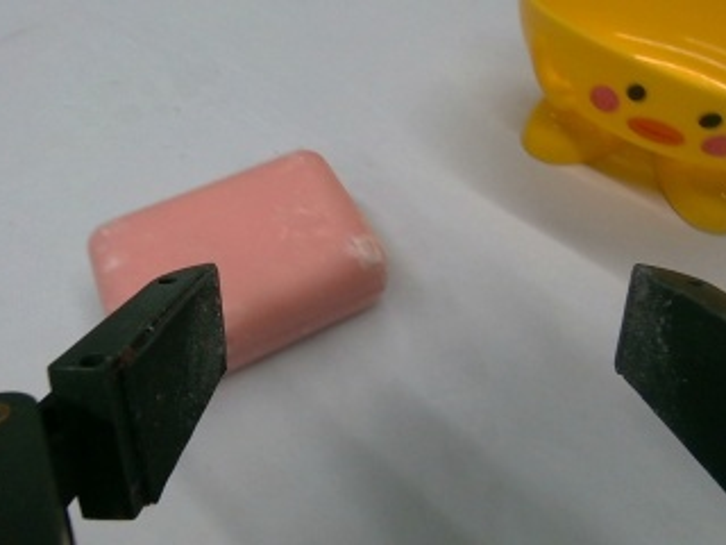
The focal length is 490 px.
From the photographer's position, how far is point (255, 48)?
23.5 centimetres

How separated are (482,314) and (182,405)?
0.340 ft

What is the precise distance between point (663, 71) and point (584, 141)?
0.053 meters

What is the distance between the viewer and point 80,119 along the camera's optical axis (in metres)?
0.213

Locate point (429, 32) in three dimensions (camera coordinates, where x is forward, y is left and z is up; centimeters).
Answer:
(23.9, -3.3, 11.7)

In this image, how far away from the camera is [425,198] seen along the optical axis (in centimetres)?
18.4

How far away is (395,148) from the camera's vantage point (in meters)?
0.198

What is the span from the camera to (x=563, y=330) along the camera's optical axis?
0.154 metres

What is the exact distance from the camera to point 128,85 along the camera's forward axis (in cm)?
22.4

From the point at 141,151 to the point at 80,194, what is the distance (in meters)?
0.029

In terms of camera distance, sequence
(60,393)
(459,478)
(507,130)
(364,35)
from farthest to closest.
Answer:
(364,35) → (507,130) → (459,478) → (60,393)

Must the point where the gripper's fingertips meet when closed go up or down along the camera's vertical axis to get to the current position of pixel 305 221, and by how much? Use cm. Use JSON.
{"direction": "up", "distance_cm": 2.1}

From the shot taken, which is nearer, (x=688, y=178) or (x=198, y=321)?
(x=198, y=321)

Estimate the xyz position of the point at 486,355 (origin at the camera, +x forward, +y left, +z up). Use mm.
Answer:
(150, -38, -25)

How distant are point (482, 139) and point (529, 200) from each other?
35 millimetres

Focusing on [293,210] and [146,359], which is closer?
[146,359]

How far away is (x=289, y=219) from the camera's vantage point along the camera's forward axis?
0.142 metres

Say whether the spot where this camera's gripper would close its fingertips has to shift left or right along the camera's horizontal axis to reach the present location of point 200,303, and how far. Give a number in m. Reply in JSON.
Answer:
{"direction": "left", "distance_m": 0.040}

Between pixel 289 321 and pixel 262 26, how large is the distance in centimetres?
17.6

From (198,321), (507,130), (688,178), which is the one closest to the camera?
(198,321)

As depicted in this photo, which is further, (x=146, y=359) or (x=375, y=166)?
(x=375, y=166)

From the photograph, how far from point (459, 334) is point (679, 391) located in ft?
0.257

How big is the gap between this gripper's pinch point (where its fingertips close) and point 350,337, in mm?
48

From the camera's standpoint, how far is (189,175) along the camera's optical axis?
193 millimetres

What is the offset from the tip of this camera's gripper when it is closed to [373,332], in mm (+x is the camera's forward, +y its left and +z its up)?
(44, 10, -12)

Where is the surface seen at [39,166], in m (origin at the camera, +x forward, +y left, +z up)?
(0.199, 0.128, 0.042)

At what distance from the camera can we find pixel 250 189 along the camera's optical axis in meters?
0.148
